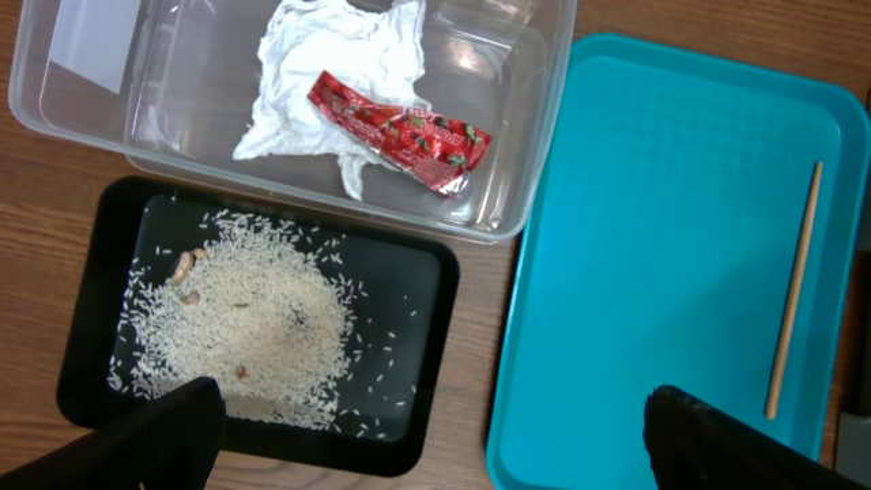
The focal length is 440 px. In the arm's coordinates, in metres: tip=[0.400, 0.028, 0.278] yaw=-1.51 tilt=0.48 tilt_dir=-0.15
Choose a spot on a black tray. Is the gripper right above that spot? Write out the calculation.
Black tray: pixel (406, 267)
Where the gripper would land: (400, 290)
Error right in the image ≈ 0.004 m
Error up in the image ≈ 0.020 m
Image right, in the arm's axes = (cos(yaw), sin(yaw)) = (cos(-1.51), sin(-1.51)) = (0.061, -0.998)
Image up, in the arm's axes = (-sin(yaw), cos(yaw)) = (0.998, 0.061)
Move = error right × image right + error up × image up = 0.004 × (0.061, -0.998) + 0.020 × (0.998, 0.061) = (0.020, -0.003) m
New position = tip + move = (0.400, 0.028) + (0.020, -0.003) = (0.420, 0.025) m
Length of the move = √(0.020² + (-0.003)²) = 0.02022 m
Lined up (within 0.02 m)? 0.02022 ≥ 0.02, so no
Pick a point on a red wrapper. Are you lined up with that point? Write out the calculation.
Red wrapper: pixel (433, 144)
Where the gripper would land: (400, 290)
Error right in the image ≈ 0.023 m
Error up in the image ≈ 0.115 m
Image right, in the arm's axes = (cos(yaw), sin(yaw)) = (cos(-1.51), sin(-1.51)) = (0.061, -0.998)
Image up, in the arm's axes = (-sin(yaw), cos(yaw)) = (0.998, 0.061)
Move = error right × image right + error up × image up = 0.023 × (0.061, -0.998) + 0.115 × (0.998, 0.061) = (0.116, -0.016) m
New position = tip + move = (0.400, 0.028) + (0.116, -0.016) = (0.516, 0.012) m
Length of the move = √(0.116² + (-0.016)²) = 0.117 m
Lined up (within 0.02 m)? 0.117 ≥ 0.02, so no
